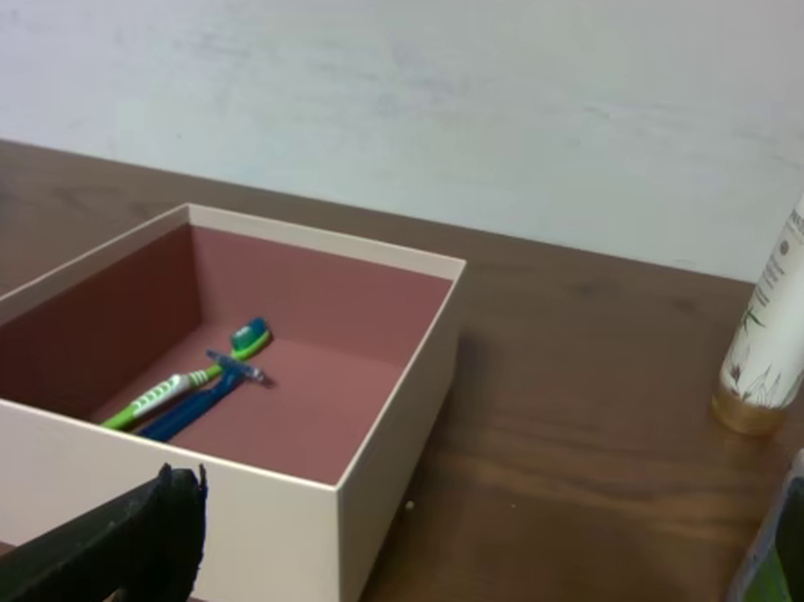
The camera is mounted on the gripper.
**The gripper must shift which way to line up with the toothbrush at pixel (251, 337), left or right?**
Left

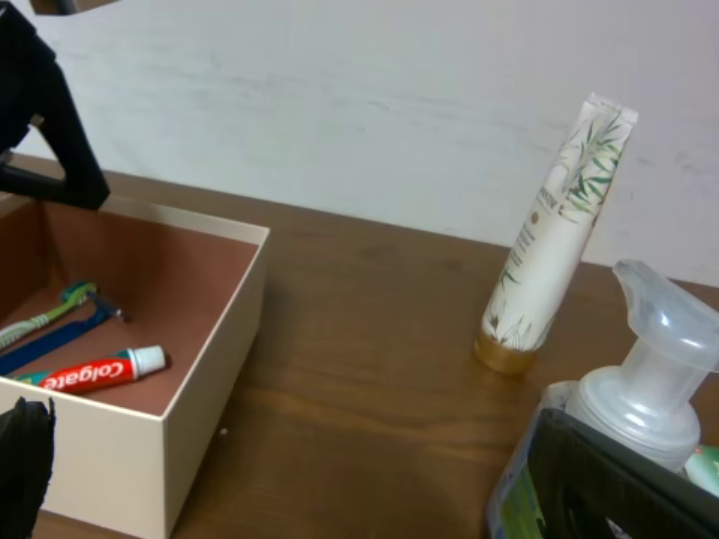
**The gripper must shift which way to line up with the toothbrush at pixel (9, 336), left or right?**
Left

